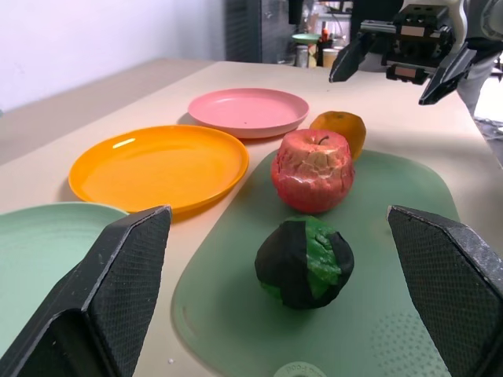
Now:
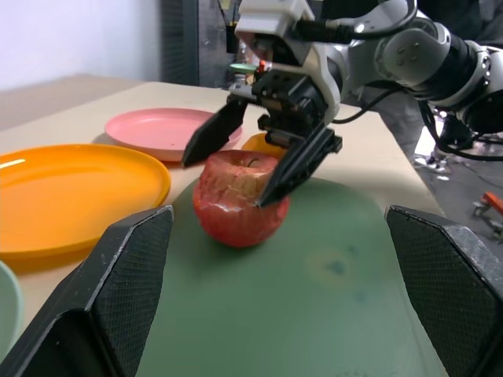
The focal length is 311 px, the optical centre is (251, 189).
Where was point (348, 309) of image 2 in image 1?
hidden
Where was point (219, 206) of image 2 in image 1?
[295, 178]
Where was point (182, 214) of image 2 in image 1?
[259, 185]
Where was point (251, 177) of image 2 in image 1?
[322, 153]
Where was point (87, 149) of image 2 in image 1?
[178, 130]
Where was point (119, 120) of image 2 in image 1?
[198, 102]
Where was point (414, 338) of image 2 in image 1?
hidden
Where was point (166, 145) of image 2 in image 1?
[240, 124]
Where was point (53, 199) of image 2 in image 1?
[157, 172]
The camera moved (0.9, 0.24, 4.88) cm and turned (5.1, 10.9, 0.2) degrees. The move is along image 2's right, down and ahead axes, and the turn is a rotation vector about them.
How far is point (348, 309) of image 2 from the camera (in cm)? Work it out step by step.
In image 1: hidden, so can't triangulate
Depth by eye ≈ 20.7 cm
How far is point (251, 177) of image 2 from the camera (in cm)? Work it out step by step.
In image 1: (322, 153)
Lens distortion: small
With the camera's turn undone = (322, 153) rotated by (-5.1, -10.9, -0.2) degrees = (261, 181)
Disparity in x = 261 − 251 = 10 px
Pixels from centre = 261 − 251 = 10 px
Depth = (focal length × move right − pixels from centre × move ahead) ÷ disparity = (311 × 0.9 − 10 × 4.88) ÷ 10 = (279.9 − 48.8) ÷ 10 = 231.1 ÷ 10 = 23.1 cm
